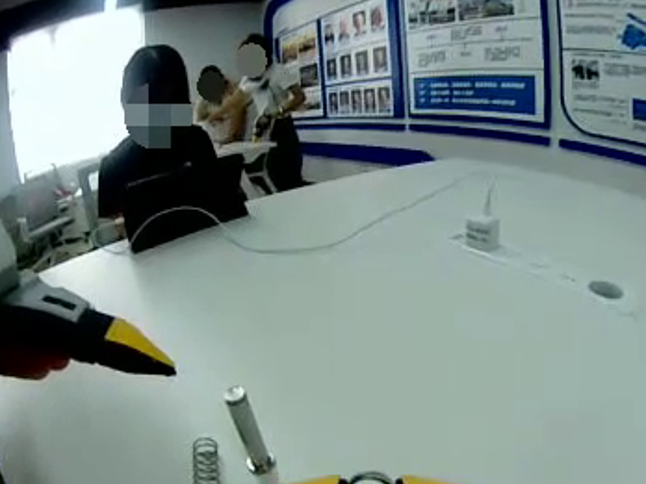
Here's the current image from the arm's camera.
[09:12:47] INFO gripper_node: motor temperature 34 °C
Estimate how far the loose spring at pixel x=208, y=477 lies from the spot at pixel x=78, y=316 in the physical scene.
Approx. 0.12 metres.
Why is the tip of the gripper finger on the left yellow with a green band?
There's no green band; that finger is yellow and black, with a black tip.
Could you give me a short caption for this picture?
A gripper hovers over a white table with small parts on it while people sit and stand in the background of an office.
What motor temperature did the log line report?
The log line reported a motor temperature of 34 °C.
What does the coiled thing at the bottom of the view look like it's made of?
It looks like it's made of metal wire.
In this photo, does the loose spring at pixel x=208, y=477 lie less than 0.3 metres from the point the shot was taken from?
Yes.
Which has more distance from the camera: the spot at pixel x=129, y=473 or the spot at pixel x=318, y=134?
The spot at pixel x=318, y=134.
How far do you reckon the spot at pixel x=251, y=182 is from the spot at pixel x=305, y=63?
Approx. 2.25 metres.
